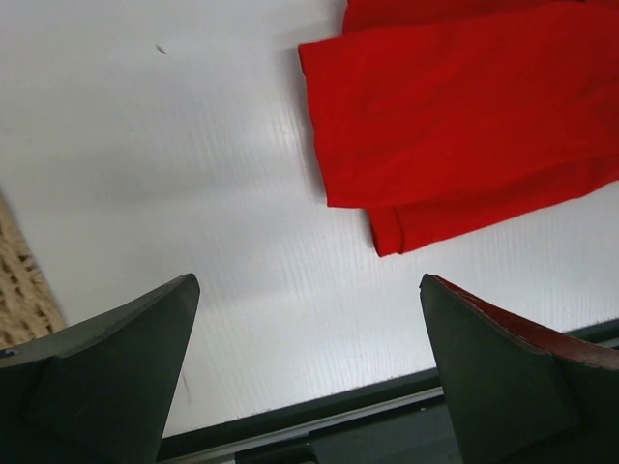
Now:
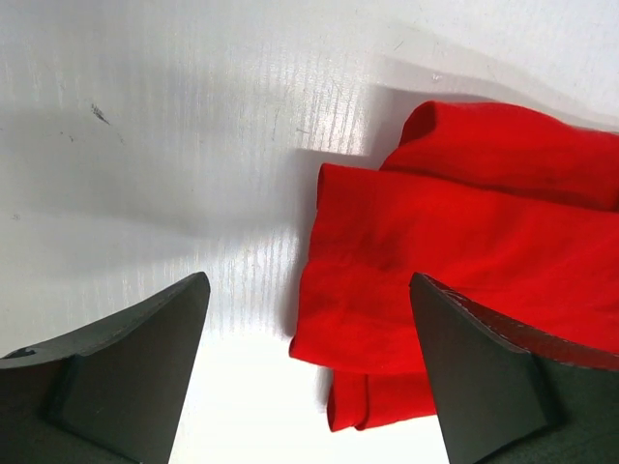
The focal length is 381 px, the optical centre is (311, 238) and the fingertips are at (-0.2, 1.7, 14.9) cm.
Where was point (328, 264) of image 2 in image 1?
[329, 127]
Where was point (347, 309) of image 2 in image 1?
[356, 157]
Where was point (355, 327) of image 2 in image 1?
[368, 168]
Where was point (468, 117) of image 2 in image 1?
out of view
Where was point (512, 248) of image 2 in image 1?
[457, 59]
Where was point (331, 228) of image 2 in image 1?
[321, 97]
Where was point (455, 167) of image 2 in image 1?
[396, 12]
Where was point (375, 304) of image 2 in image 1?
[375, 143]
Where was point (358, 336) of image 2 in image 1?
[373, 175]
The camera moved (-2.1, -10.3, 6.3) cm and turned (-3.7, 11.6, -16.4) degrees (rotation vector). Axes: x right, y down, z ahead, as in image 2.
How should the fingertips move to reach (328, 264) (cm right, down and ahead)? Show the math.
Same point in image 1: (329, 127)
Lens distortion: small
With the camera's turn undone = (329, 127) rotated by (3.7, -11.6, 16.4) degrees = (287, 98)
Parallax in y = 98 - 264 = -166 px
Pixels from centre = 98 - 238 = -140 px
Depth = (focal length * move down - pixels from centre * move ahead) / parallax = (381 * (-10.3) - (-140) * 6.3) / (-166) = (-3924.3 - (-882)) / (-166) = -3042.3 / (-166) = 18.3 cm
Right of the camera = (x - centre x) * depth / focal length = (328 - 311) * 18.3 / 381 = 0.8 cm
Down from the camera = (y - centre y) * depth / focal length = (264 - 238) * 18.3 / 381 = 1.2 cm
Offset = (right, down, depth) - fingertips = (0.8, 1.2, 18.3) - (-0.2, 1.7, 14.9) = (1.0, -0.5, 3.4) cm
If I closed now, would that point be between the fingertips? no
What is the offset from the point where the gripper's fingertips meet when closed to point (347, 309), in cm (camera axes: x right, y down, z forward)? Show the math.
Same point in image 1: (356, 157)
Lens distortion: small
With the camera's turn undone = (356, 157) rotated by (3.7, -11.6, 16.4) degrees = (304, 137)
Parallax in y = 137 - 309 = -172 px
Pixels from centre = 137 - 238 = -101 px
Depth = (focal length * move down - pixels from centre * move ahead) / parallax = (381 * (-10.3) - (-101) * 6.3) / (-172) = (-3924.3 - (-636.3)) / (-172) = -3288 / (-172) = 19.1 cm
Right of the camera = (x - centre x) * depth / focal length = (347 - 311) * 19.1 / 381 = 1.8 cm
Down from the camera = (y - centre y) * depth / focal length = (309 - 238) * 19.1 / 381 = 3.6 cm
Offset = (right, down, depth) - fingertips = (1.8, 3.6, 19.1) - (-0.2, 1.7, 14.9) = (2.0, 1.9, 4.2) cm
If I closed now, would that point be between the fingertips? no
